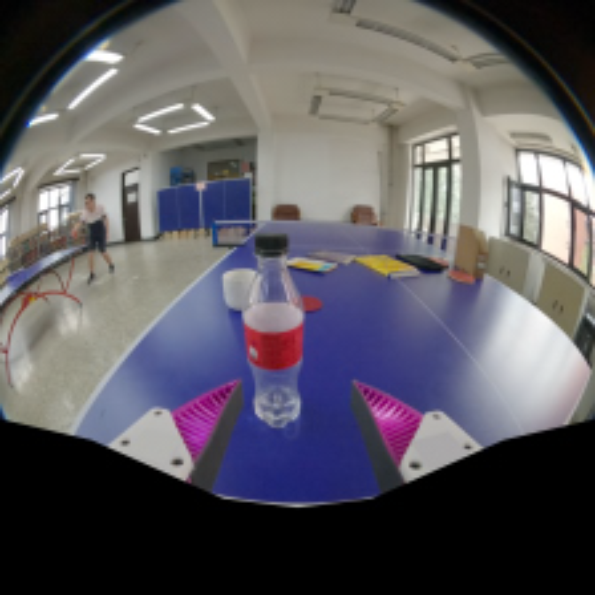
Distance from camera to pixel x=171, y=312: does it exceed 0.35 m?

yes

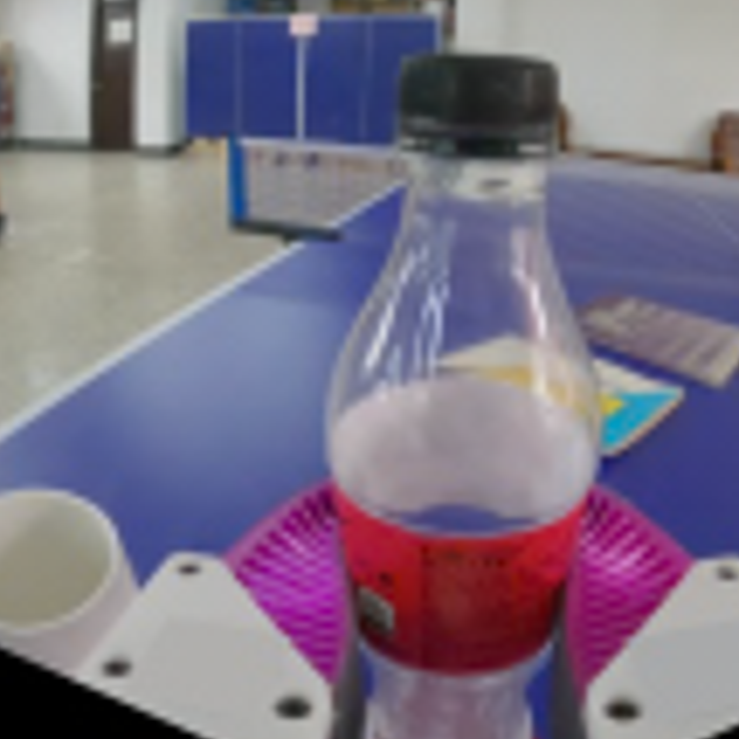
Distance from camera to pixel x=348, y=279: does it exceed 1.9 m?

no

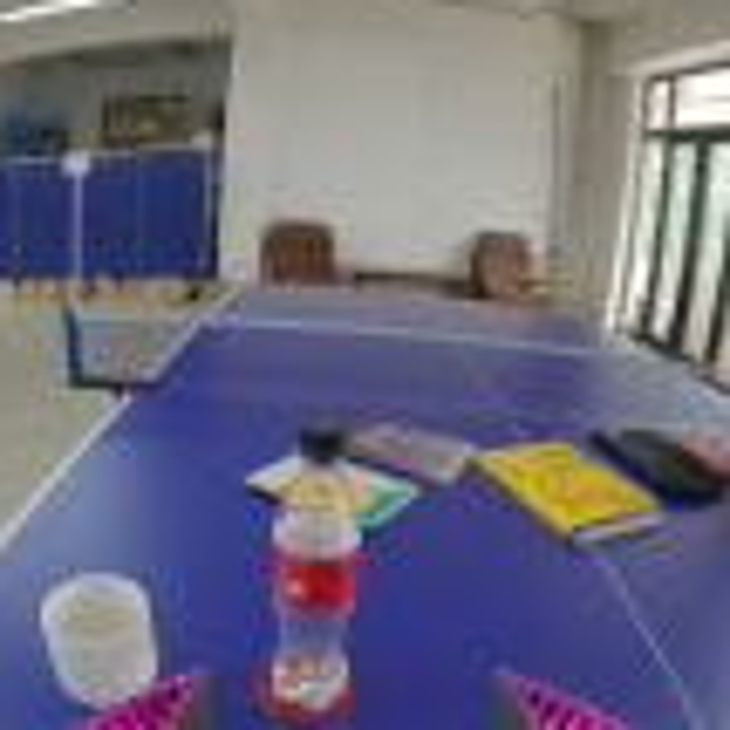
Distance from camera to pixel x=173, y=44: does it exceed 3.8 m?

yes

